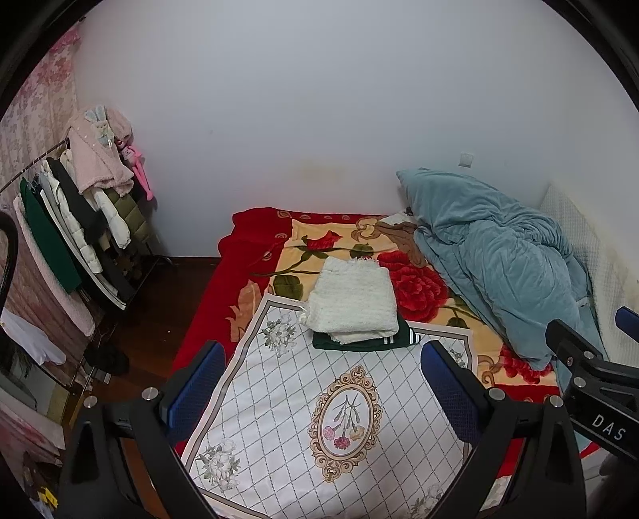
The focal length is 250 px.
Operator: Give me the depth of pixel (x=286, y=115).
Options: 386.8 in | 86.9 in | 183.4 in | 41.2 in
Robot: 41.2 in
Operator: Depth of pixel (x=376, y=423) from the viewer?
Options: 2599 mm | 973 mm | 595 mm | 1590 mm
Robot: 595 mm
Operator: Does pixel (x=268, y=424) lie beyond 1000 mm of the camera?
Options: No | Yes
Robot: No
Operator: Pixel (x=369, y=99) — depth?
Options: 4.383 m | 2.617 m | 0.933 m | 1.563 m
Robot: 0.933 m
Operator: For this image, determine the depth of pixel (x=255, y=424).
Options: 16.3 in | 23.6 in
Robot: 23.6 in
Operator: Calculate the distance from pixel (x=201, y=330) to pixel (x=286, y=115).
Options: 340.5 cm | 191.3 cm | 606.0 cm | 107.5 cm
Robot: 107.5 cm
